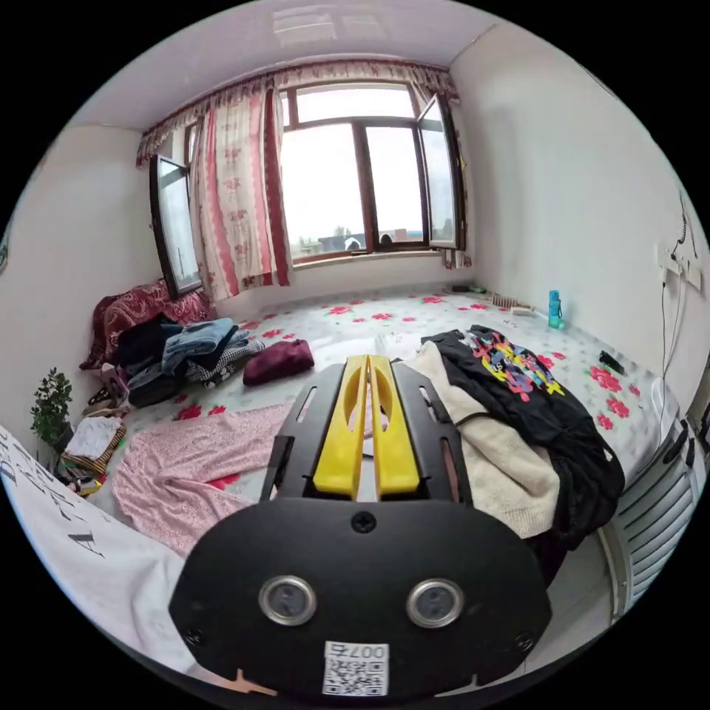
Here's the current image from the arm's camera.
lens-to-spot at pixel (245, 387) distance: 32.0 inches.
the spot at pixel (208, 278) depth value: 60.7 inches.
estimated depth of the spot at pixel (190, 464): 18.4 inches.
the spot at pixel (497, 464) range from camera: 13.8 inches.
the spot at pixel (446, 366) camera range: 24.4 inches.
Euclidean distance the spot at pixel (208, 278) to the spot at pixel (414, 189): 85.6 inches.
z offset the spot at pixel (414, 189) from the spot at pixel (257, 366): 30.4 inches.
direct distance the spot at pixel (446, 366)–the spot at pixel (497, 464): 13.4 inches.
